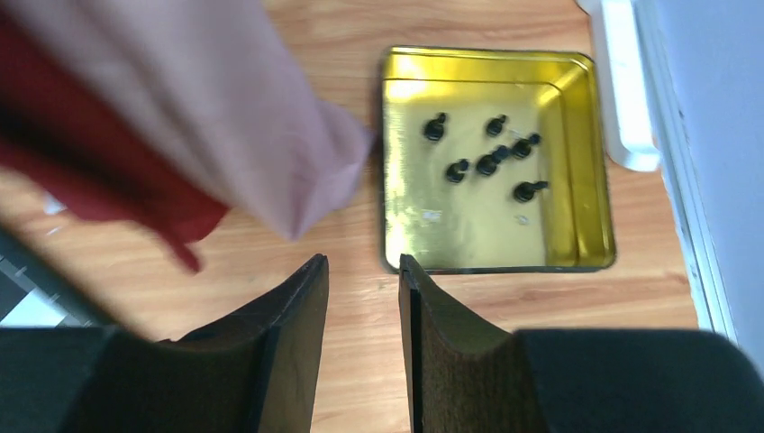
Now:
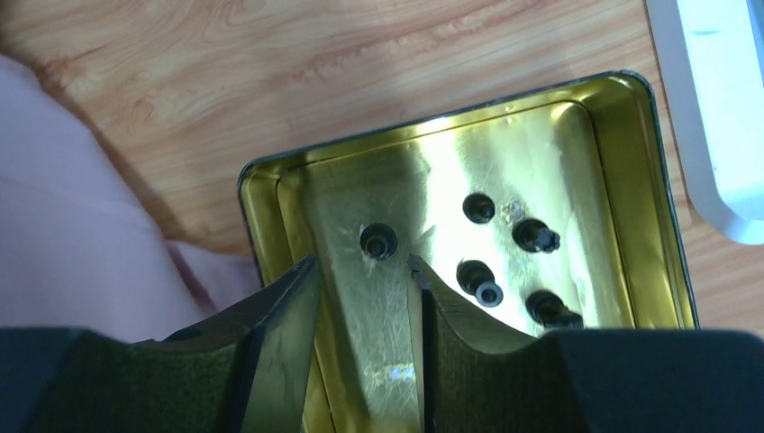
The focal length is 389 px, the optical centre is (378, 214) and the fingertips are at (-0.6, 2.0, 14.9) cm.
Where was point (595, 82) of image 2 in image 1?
[568, 61]
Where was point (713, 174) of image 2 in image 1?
[619, 132]
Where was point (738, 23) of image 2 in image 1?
[635, 64]
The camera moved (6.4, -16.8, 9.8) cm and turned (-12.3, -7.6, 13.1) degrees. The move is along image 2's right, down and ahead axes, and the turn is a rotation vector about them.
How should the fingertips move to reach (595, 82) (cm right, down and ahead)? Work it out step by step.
Match in image 1: (568, 61)
Lens distortion: small
With the camera's turn undone = (568, 61) rotated by (12.3, 7.6, -13.1) degrees = (608, -121)
Disparity in y = -121 - 82 = -203 px
Pixels from centre = -121 - 214 = -335 px
Depth = (focal length * move down - pixels from centre * move ahead) / disparity = (389 * (-16.8) - (-335) * 9.8) / (-203) = (-6535.2 - (-3283)) / (-203) = -3252.2 / (-203) = 16.0 cm
Right of the camera = (x - centre x) * depth / focal length = (595 - 378) * 16.0 / 389 = 8.9 cm
Down from the camera = (y - centre y) * depth / focal length = (82 - 214) * 16.0 / 389 = -5.4 cm
Offset = (right, down, depth) - fingertips = (8.9, -5.4, 16.0) - (-0.6, 2.0, 14.9) = (9.5, -7.4, 1.1) cm
Between the fingers? no
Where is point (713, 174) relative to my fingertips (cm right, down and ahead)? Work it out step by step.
Match in image 1: (619, 132)
Lens distortion: small
With the camera's turn undone = (619, 132) rotated by (12.3, 7.6, -13.1) degrees = (684, -46)
Disparity in y = -46 - 174 = -220 px
Pixels from centre = -46 - 214 = -260 px
Depth = (focal length * move down - pixels from centre * move ahead) / disparity = (389 * (-16.8) - (-260) * 9.8) / (-220) = (-6535.2 - (-2548)) / (-220) = -3987.2 / (-220) = 18.1 cm
Right of the camera ≈ 15.8 cm
Down from the camera ≈ -1.9 cm
Offset = (right, down, depth) - fingertips = (15.8, -1.9, 18.1) - (-0.6, 2.0, 14.9) = (16.4, -3.9, 3.2) cm
Between the fingers? no
